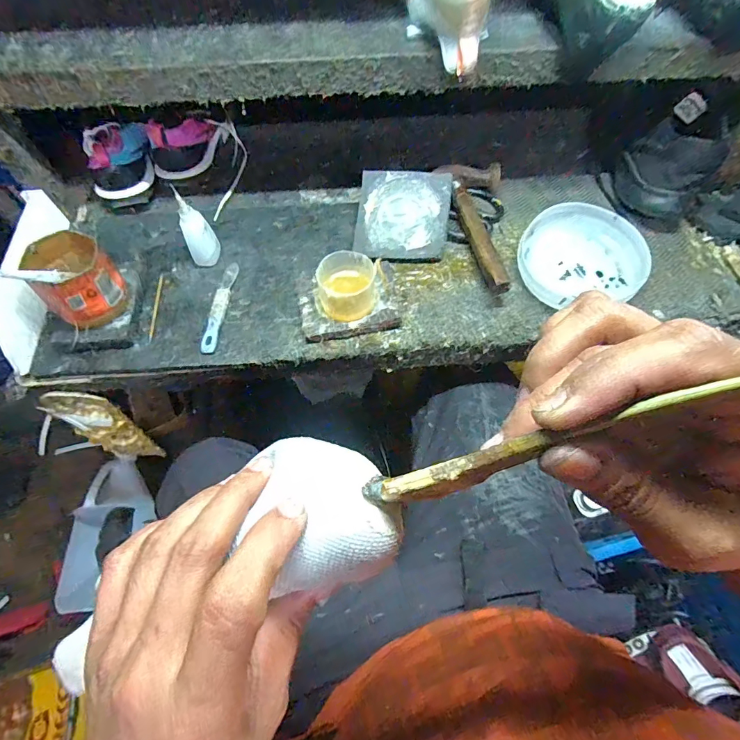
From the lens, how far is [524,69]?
0.456m

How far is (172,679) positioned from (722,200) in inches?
32.81

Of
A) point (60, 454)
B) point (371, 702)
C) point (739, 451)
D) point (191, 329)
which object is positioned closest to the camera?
point (739, 451)

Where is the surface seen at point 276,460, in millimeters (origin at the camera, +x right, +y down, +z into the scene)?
(-45, 44, 203)

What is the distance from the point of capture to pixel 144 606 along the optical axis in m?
0.166

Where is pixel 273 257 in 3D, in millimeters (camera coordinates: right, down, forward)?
(-130, -152, 567)

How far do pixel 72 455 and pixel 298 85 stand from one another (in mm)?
1111

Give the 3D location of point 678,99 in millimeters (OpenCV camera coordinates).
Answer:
(378, -332, 514)

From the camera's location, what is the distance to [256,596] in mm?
144

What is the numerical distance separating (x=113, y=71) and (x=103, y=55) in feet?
0.082

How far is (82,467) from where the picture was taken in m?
1.130

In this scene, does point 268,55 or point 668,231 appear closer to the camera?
point 268,55

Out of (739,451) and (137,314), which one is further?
(137,314)

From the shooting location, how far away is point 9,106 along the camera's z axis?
1.458 feet

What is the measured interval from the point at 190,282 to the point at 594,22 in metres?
0.519

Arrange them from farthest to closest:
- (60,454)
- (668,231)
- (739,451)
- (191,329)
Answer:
1. (60,454)
2. (668,231)
3. (191,329)
4. (739,451)

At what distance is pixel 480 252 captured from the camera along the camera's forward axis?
50.7 cm

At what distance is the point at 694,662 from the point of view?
2.283ft

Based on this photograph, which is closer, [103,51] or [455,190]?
[103,51]

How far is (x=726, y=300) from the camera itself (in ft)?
1.701

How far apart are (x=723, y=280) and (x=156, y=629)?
2.267 ft

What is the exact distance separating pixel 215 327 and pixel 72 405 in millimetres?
208

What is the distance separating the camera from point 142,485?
2.820ft
